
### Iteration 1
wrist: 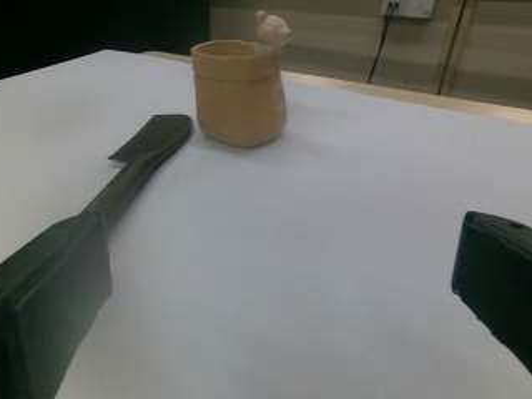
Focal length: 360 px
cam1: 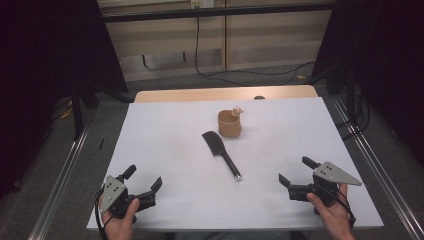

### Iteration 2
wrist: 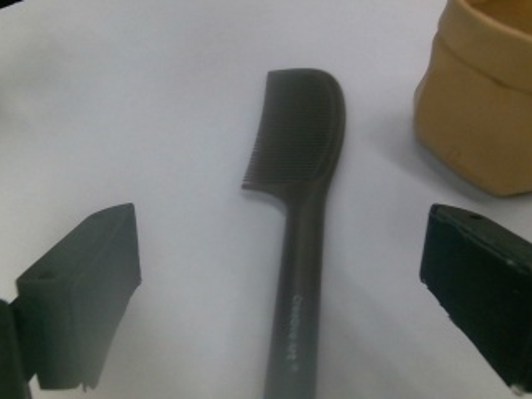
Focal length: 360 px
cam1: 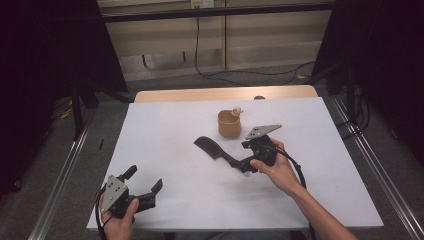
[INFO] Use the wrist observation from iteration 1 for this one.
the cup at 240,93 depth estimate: 295 millimeters
